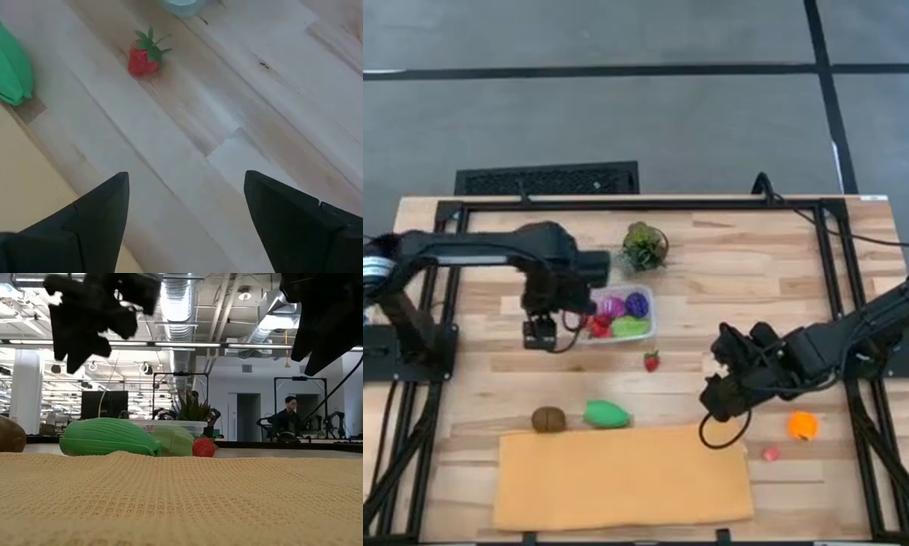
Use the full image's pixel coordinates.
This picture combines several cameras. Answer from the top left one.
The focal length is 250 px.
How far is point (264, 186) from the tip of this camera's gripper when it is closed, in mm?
33

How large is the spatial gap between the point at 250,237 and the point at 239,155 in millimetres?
72

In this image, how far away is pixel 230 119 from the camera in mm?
235

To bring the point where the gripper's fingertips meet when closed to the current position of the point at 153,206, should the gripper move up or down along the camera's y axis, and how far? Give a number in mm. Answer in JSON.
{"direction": "down", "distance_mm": 45}

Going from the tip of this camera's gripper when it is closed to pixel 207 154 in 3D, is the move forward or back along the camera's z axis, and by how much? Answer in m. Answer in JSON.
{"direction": "forward", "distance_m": 0.121}

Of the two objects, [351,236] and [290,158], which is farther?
[290,158]

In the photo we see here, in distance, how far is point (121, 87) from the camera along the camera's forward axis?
24.6 centimetres

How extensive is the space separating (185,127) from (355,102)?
6.11 inches

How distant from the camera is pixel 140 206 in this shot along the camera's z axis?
8.82 inches

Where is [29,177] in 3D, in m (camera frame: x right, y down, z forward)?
(-0.144, 0.039, 0.221)

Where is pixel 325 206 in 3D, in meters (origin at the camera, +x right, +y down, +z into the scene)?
(0.042, 0.020, 0.074)

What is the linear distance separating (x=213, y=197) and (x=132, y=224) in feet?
0.255

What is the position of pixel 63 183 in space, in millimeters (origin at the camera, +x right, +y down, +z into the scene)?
(-109, 43, 219)

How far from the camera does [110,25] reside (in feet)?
0.852

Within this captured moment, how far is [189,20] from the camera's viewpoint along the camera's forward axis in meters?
0.256

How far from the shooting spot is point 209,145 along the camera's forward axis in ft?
0.759

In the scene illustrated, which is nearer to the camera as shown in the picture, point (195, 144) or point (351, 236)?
point (351, 236)

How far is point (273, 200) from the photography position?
8.4 cm

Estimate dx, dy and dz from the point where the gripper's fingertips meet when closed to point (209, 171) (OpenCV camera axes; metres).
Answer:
(0.023, 0.013, 0.118)

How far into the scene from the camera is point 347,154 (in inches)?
8.85

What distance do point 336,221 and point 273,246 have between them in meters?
0.028

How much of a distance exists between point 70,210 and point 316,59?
25.5cm

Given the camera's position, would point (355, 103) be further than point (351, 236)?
Yes

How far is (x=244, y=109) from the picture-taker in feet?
0.776

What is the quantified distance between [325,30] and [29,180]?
31.8 cm
